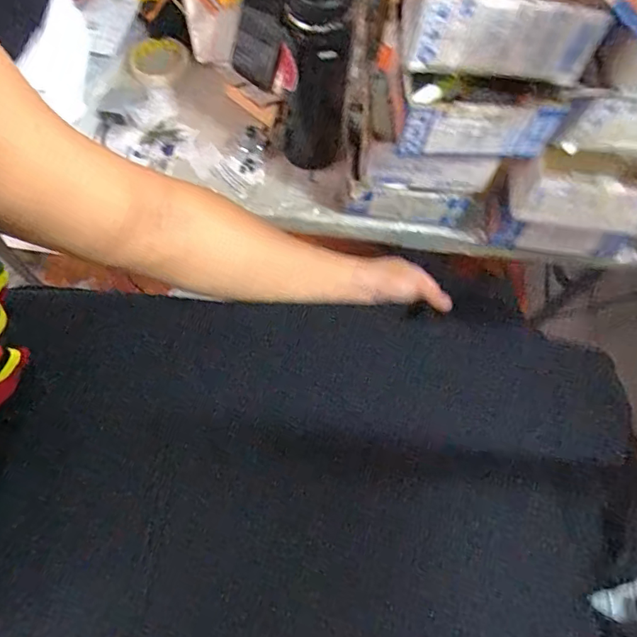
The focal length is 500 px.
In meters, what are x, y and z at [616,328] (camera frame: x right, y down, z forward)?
(0.445, 0.012, 0.779)

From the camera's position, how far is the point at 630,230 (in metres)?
0.590

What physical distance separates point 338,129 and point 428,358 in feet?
1.244

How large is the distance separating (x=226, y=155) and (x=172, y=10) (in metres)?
0.316

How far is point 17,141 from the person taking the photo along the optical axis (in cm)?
26.0

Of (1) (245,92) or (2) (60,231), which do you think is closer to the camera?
(2) (60,231)

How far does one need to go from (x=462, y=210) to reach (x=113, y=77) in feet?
1.970

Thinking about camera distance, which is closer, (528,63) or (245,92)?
(528,63)

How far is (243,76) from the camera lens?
0.728 meters

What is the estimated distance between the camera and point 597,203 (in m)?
0.558

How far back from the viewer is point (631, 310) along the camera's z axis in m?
0.747

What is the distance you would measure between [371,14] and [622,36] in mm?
352

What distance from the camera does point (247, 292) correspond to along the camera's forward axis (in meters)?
0.484

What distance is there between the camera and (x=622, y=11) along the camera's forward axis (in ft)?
1.206

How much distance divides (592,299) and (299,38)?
559mm

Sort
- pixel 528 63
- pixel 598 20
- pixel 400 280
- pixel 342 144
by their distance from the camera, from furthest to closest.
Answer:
pixel 342 144, pixel 400 280, pixel 528 63, pixel 598 20

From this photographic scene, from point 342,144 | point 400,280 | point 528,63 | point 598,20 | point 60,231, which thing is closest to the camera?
point 60,231

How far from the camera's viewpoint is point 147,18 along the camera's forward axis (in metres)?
0.825

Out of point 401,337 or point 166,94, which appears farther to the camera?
point 166,94

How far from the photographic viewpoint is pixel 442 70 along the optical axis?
18.35 inches

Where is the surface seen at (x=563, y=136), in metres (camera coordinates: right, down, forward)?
(0.254, -0.191, 0.523)

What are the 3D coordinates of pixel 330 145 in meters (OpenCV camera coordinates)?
(0.017, -0.260, 0.733)

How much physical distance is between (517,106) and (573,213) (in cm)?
16.8
